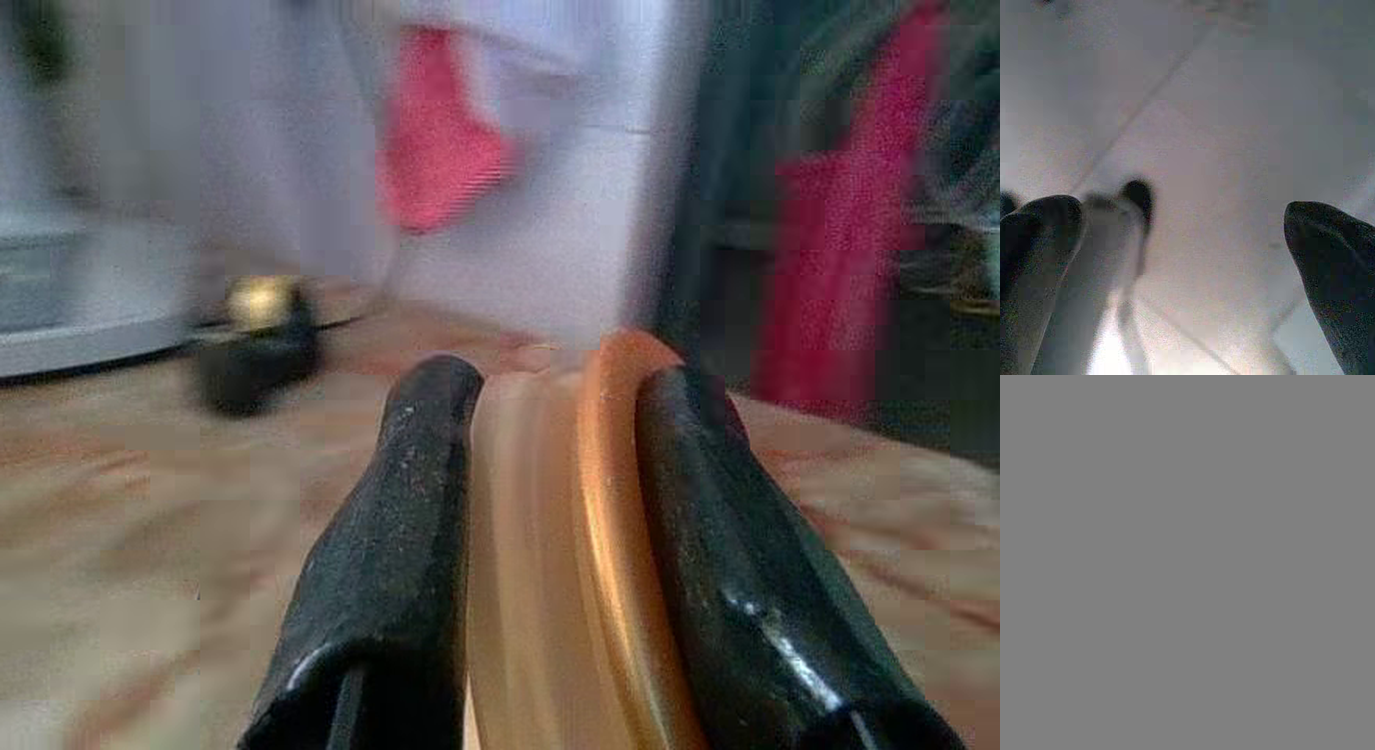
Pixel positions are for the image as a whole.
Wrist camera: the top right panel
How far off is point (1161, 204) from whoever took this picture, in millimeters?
608 mm

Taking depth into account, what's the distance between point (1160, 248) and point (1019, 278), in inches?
22.0 in

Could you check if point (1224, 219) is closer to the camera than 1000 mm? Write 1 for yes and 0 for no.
1

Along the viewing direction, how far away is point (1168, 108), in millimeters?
601 mm

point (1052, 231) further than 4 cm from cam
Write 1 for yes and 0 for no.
1

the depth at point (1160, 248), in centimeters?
61.2 cm

